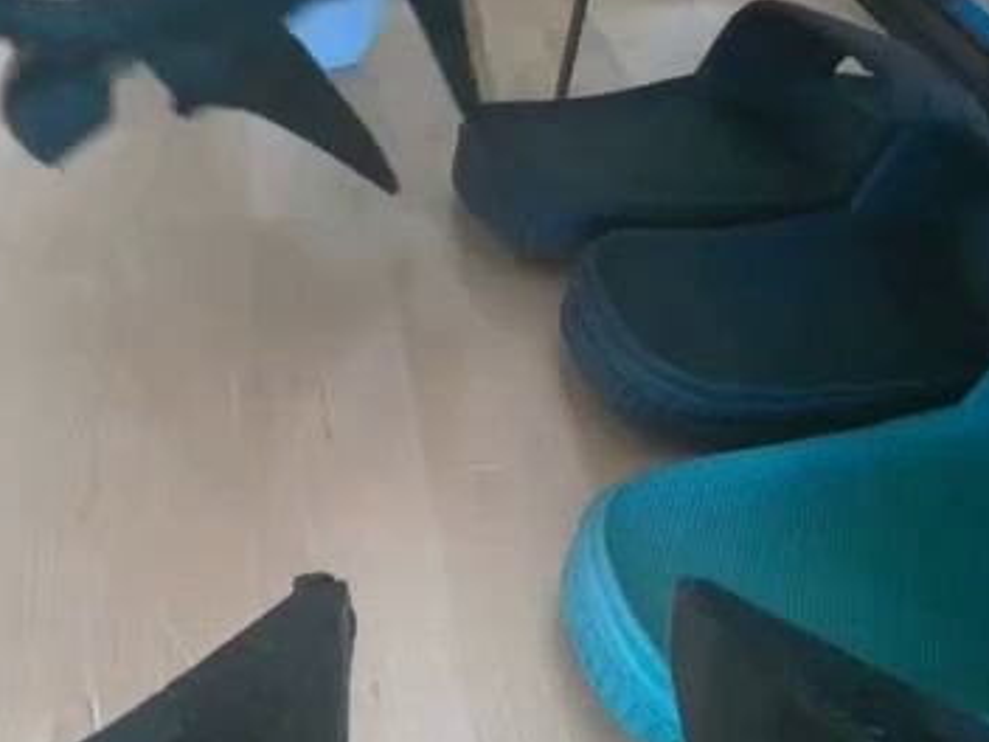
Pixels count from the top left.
How far apart are the fingertips and the green slides located at (987, 552)?
=> roughly 6.9 inches
